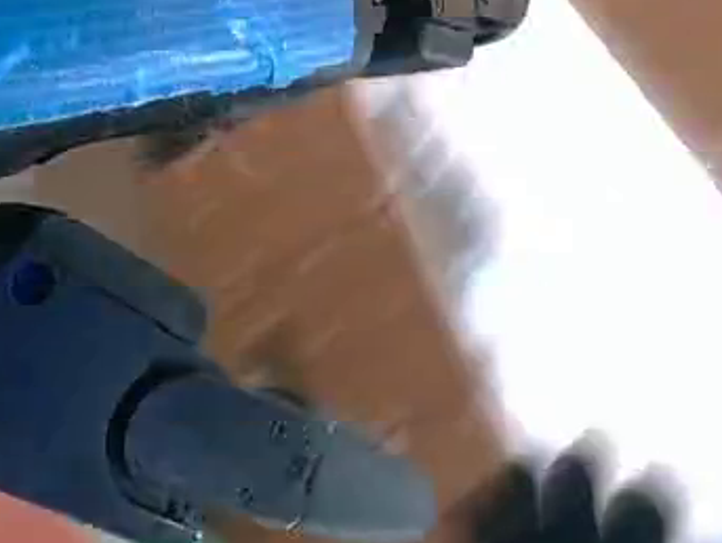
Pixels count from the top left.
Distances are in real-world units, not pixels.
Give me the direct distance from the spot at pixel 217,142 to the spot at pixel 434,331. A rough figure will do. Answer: Roughly 1.1 m in a straight line.
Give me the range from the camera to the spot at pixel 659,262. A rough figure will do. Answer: About 1.8 m from the camera.
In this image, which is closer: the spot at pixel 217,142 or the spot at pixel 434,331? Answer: It's the spot at pixel 434,331.
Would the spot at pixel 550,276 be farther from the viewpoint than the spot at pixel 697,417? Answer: Yes
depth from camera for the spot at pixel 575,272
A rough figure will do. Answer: Close to 1.9 m.
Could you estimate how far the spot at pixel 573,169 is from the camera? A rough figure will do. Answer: That's 2.0 m.
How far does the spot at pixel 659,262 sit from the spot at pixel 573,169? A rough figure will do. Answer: I'd say 0.3 m.
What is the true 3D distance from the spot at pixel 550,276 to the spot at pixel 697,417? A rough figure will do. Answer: Best guess: 0.5 m.
